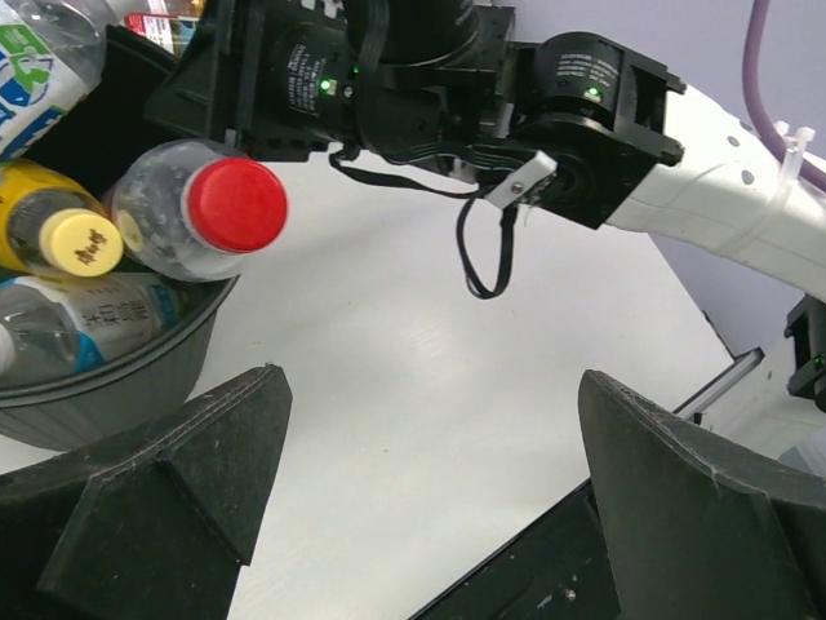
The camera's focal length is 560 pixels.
Question: Would you say the claw sits to the left of the yellow bottle near (32, 225)? Yes or no?
Answer: no

Question: Moving 26 cm along the pointing direction, do the gripper's fingertips undershoot the yellow bottle near (32, 225)? Yes or no?
Answer: no

Question: To line the gripper up with the white-capped bottle near (44, 328) along the image's horizontal axis, should it move left or right?
Answer: left

Question: Answer left or right: which side of the yellow cap near (81, 246) is the hand on in the photo?
Answer: right

Question: Would the fingertips go beyond being level with the white-capped bottle near (44, 328) if the gripper moved 4 cm the way it points? Yes or no?
Answer: no

Question: Relative to where the yellow bottle near (32, 225) is in the frame, is the white-capped bottle near (44, 328) up or down?
Answer: down

